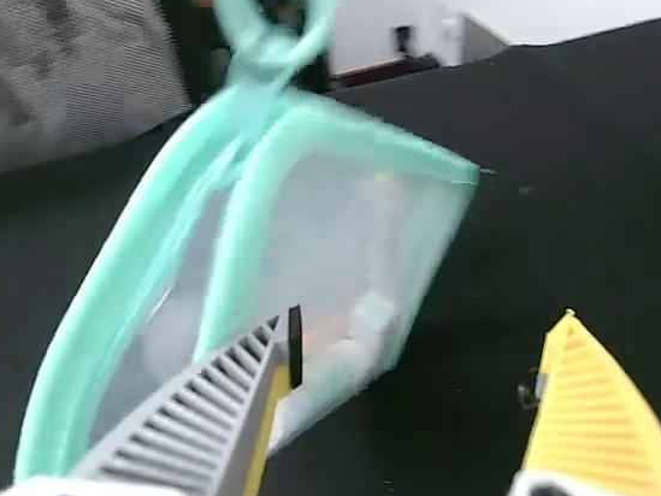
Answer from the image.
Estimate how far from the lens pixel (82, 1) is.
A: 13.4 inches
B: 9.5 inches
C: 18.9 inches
C
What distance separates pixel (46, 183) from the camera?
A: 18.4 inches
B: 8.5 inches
A
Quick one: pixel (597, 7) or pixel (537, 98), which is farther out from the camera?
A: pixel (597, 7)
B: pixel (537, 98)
A
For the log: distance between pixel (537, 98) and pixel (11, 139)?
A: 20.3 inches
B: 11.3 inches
A
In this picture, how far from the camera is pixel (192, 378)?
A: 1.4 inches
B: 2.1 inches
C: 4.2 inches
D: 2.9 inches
C
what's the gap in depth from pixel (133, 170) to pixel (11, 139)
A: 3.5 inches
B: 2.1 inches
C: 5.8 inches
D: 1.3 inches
A
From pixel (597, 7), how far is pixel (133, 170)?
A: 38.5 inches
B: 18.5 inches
A
